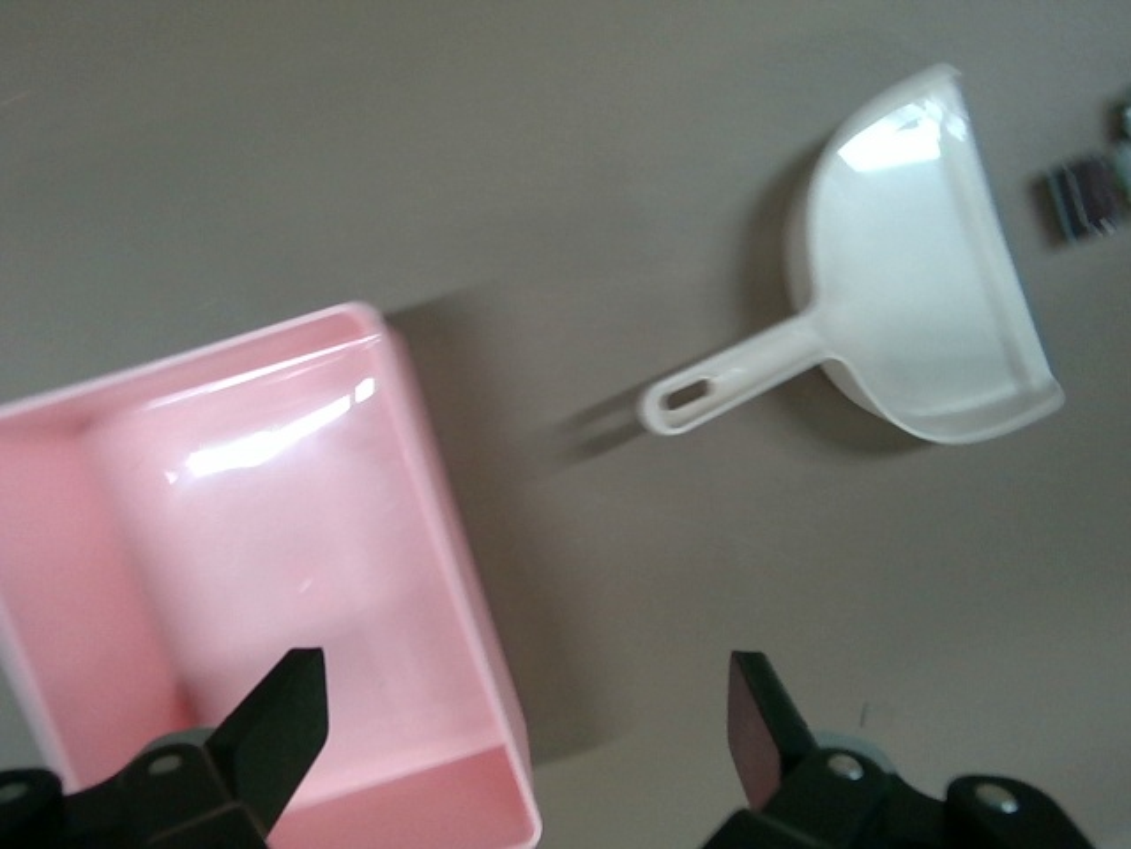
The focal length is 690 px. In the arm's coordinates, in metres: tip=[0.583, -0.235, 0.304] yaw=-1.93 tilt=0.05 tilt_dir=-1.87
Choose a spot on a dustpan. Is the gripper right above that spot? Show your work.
Dustpan: pixel (912, 317)
Spot straight below the gripper: (532, 486)
Offset right in the image ≈ 0.265 m
Offset up in the image ≈ 0.109 m
Image right, in the arm's axes = (cos(yaw), sin(yaw)) = (cos(-1.93), sin(-1.93)) = (-0.352, -0.936)
Image up, in the arm's axes = (-sin(yaw), cos(yaw)) = (0.936, -0.352)
Move = offset right · image right + offset up · image up = 0.265 · (-0.352, -0.936) + 0.109 · (0.936, -0.352) = (0.009, -0.286) m
New position = tip + move = (0.583, -0.235) + (0.009, -0.286) = (0.592, -0.521) m
Distance to move = √(0.009² + (-0.286)²) = 0.286 m
Lined up (within 0.02 m)? 0.286 ≥ 0.02, so no
